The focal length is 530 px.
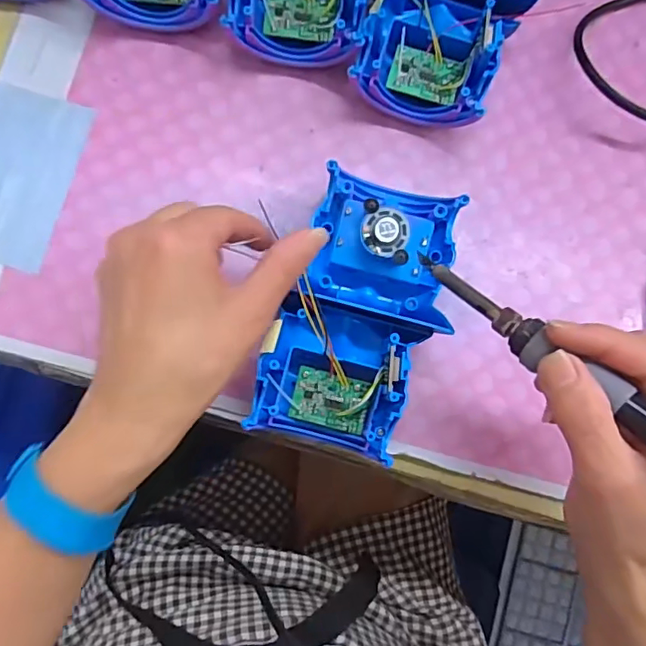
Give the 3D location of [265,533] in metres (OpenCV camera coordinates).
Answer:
(-0.053, 0.196, 0.477)

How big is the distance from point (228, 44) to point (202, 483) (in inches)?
14.75

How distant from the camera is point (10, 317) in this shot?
0.309m

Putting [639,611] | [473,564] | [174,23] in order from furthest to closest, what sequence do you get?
[473,564] > [174,23] > [639,611]

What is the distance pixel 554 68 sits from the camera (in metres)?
0.370

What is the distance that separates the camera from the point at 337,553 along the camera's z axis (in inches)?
17.64

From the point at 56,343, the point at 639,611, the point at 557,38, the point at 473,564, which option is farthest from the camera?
the point at 473,564

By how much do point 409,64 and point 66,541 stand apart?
32.3 centimetres

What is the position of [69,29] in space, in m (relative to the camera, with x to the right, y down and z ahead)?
(-0.161, -0.184, 0.348)

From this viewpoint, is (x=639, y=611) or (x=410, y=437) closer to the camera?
(x=639, y=611)

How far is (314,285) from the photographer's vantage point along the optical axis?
304 millimetres

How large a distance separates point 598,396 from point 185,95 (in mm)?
292

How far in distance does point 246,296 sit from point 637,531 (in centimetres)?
19.3

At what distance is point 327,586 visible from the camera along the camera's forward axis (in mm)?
418

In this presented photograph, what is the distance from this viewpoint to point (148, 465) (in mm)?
224

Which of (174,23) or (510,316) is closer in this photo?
(510,316)

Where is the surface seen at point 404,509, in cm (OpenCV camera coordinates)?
(7.3, 16.7, 46.0)

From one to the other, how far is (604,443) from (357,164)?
0.724 feet

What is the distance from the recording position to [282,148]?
34.5cm

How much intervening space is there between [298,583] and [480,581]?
0.461 metres

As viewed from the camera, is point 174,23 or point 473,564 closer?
point 174,23

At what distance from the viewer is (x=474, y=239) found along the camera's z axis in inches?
13.34

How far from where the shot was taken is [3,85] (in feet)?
1.094
